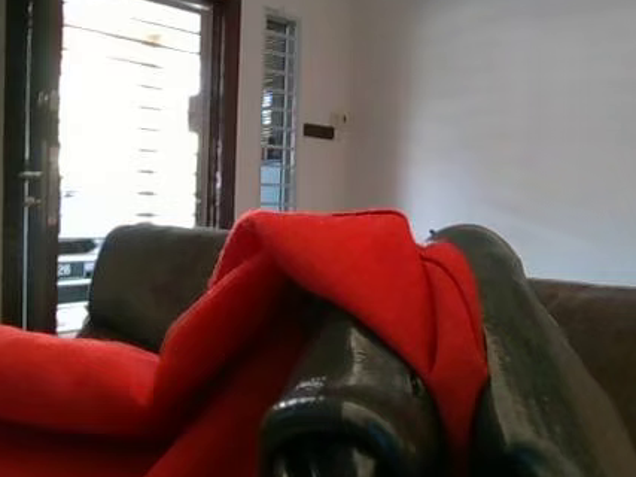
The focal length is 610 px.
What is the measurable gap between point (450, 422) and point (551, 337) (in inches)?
0.56

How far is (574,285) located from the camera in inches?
26.62

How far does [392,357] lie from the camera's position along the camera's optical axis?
0.061 metres

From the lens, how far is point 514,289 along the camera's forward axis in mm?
69

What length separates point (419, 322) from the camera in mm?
63

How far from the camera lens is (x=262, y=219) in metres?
0.079

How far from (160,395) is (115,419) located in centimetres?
1.2

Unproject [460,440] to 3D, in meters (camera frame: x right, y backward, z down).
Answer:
(0.014, -0.061, 0.020)

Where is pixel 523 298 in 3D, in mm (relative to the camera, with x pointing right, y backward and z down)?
(23, -68, 7)

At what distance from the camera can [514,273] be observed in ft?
0.237

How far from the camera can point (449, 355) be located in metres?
0.061

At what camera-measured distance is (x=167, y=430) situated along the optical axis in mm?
90

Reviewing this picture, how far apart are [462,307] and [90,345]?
0.241 feet

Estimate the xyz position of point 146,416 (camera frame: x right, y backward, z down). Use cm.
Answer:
(-2.5, -9.0, 2.6)

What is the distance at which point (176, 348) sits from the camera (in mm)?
85
